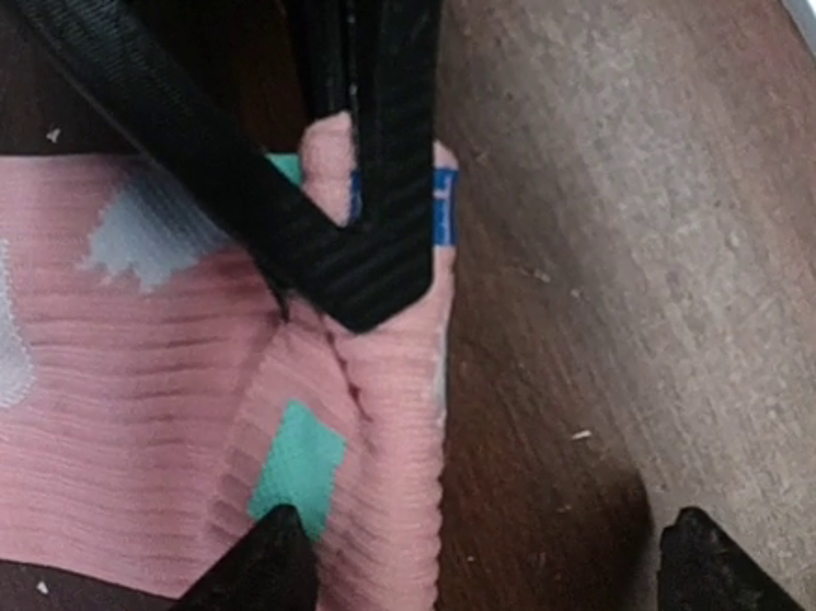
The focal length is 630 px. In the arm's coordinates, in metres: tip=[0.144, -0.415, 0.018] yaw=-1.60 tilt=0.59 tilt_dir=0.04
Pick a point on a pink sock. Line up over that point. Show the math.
Pink sock: at (92, 405)
Spot straight below the gripper: (488, 524)
Gap right in the picture ≈ -0.077 m
Gap up in the picture ≈ 0.018 m
Picture right, in the arm's axes = (cos(yaw), sin(yaw)) = (cos(-1.60), sin(-1.60)) = (-0.029, -1.000)
Picture up, in the arm's axes = (-sin(yaw), cos(yaw)) = (1.000, -0.029)
Move = gap right × picture right + gap up × picture up = -0.077 × (-0.029, -1.000) + 0.018 × (1.000, -0.029) = (0.020, 0.076) m
Target = tip + move = (0.144, -0.415) + (0.020, 0.076) = (0.164, -0.339) m
Distance to move = √(0.020² + 0.076²) = 0.079 m
Already lined up (within 0.02 m)? 0.079 ≥ 0.02, so no
